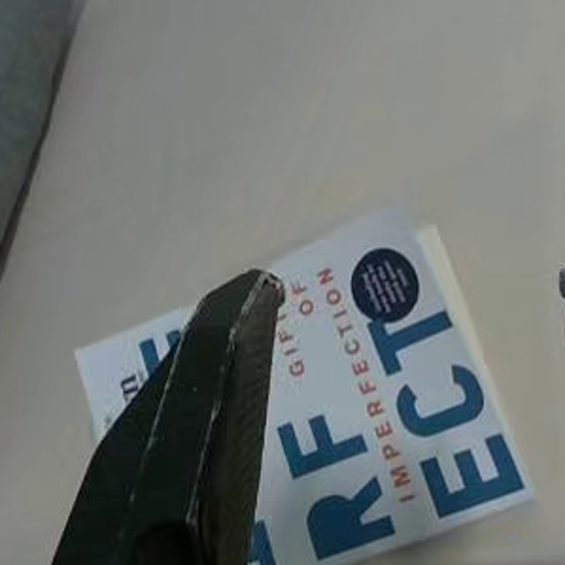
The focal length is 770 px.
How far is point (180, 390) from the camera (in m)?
0.078
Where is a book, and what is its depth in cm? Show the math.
Pixel: (390, 450)
Edge pixels: (285, 256), (392, 549)
Apparent size = √((392 − 285)² + (549 − 256)²) = 312 px
Physical size ≈ 14.7 cm
Distance from the camera = focal length × physical size / apparent size = 770 × 14.7 / 312 = 36.3 cm
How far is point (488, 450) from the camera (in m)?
0.333
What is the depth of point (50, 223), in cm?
55.3
